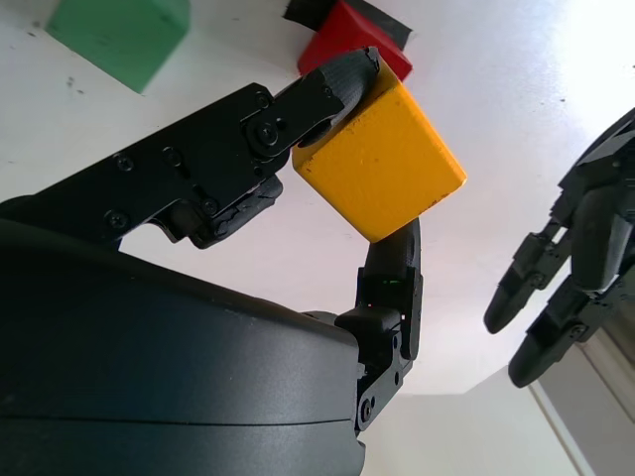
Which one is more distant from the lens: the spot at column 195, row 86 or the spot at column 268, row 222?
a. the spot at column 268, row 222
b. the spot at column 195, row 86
a. the spot at column 268, row 222
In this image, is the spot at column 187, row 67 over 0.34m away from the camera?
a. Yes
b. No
b. No
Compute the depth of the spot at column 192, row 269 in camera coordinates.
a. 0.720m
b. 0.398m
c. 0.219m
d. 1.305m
b. 0.398m
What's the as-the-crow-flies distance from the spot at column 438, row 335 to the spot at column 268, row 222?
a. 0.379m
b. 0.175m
a. 0.379m
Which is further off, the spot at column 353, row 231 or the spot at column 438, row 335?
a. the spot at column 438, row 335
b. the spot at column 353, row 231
a. the spot at column 438, row 335
